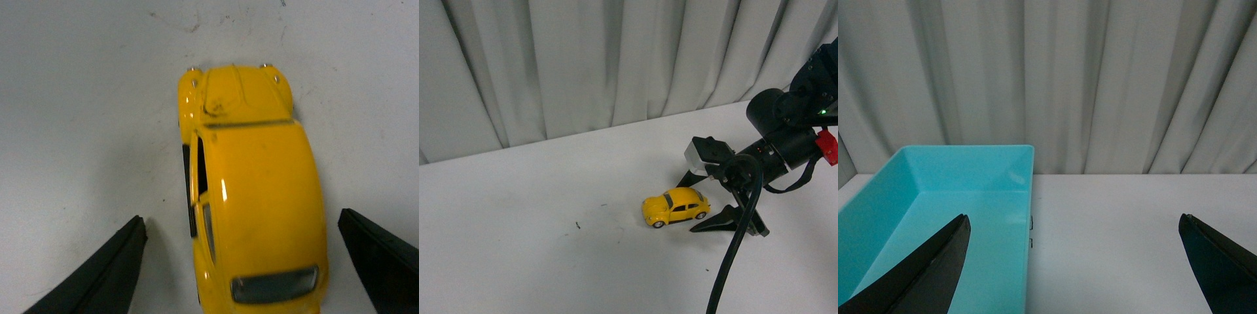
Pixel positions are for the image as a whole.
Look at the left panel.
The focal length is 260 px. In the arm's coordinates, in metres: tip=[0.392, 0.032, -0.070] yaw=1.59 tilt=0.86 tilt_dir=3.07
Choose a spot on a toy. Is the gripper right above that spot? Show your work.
Toy: at (252, 196)
Where the gripper would land: (230, 218)
Offset right in the image ≈ 0.001 m
Offset up in the image ≈ 0.003 m
Image right, in the arm's axes = (cos(yaw), sin(yaw)) = (cos(1.59), sin(1.59)) = (-0.019, 1.000)
Image up, in the arm's axes = (-sin(yaw), cos(yaw)) = (-1.000, -0.019)
Move = offset right * image right + offset up * image up = 0.001 * (-0.019, 1.000) + 0.003 * (-1.000, -0.019) = (-0.003, 0.001) m
Target = tip + move = (0.392, 0.032) + (-0.003, 0.001) = (0.389, 0.033) m
Distance to move = sqrt((-0.003)^2 + 0.001^2) = 0.003 m
Lined up (within 0.02 m)? 0.003 < 0.02, so yes
